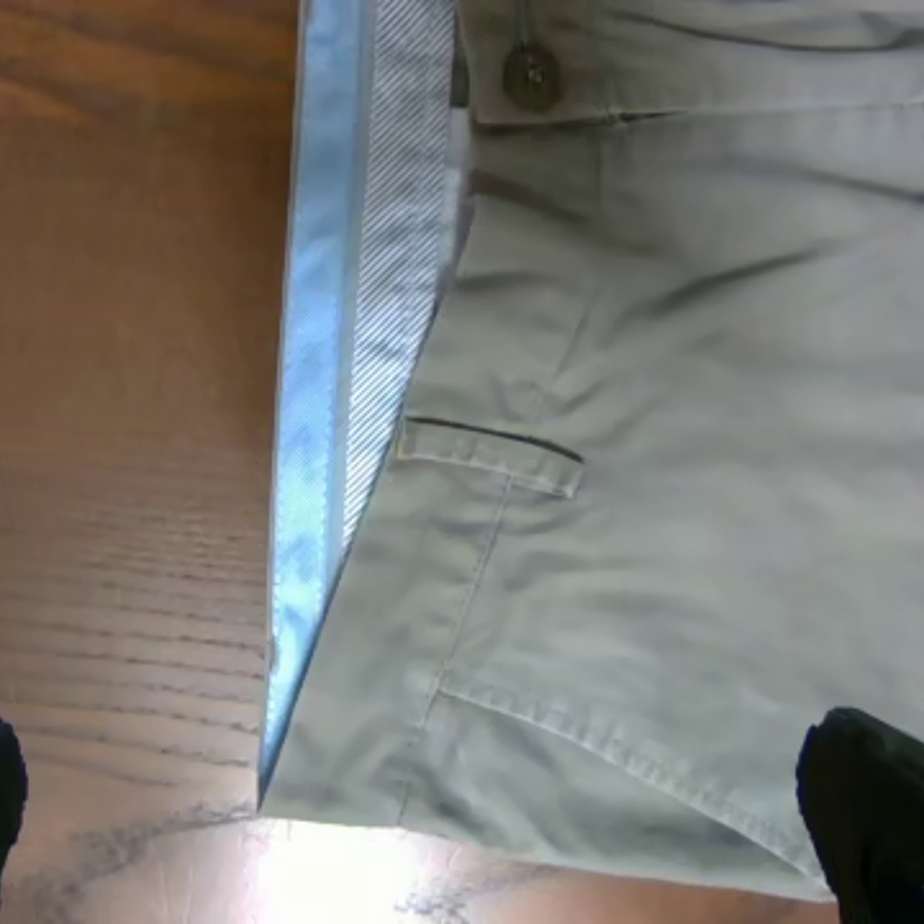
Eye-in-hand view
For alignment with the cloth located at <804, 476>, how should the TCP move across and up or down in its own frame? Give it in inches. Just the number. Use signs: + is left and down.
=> [-4.1, 1.1]
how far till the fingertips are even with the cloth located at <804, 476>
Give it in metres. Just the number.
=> 0.129
